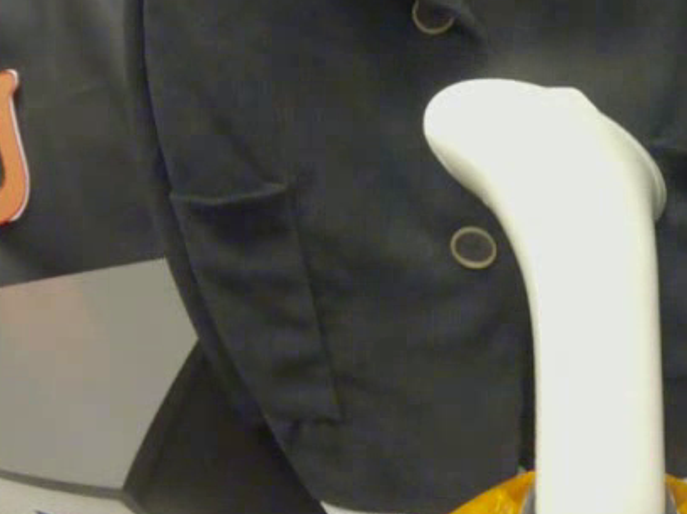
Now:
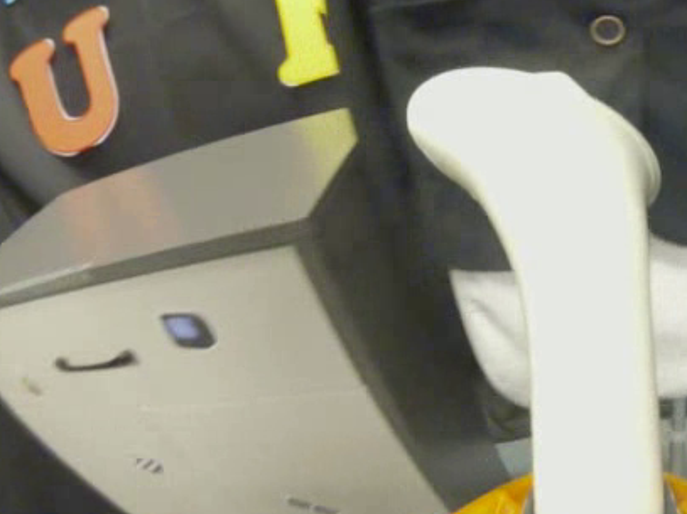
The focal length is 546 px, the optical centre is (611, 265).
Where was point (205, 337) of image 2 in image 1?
out of view
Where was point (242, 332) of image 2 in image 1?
out of view
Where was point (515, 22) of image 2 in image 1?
[344, 233]
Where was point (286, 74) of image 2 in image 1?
hidden
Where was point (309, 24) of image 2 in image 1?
hidden
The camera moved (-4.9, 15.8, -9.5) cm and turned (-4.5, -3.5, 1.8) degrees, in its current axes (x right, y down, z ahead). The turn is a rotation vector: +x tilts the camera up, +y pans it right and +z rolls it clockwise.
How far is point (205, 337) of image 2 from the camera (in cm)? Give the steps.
In image 1: out of view, so can't triangulate
Depth ≈ 31.4 cm
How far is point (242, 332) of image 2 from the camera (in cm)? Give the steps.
In image 1: out of view, so can't triangulate
Depth ≈ 31.9 cm
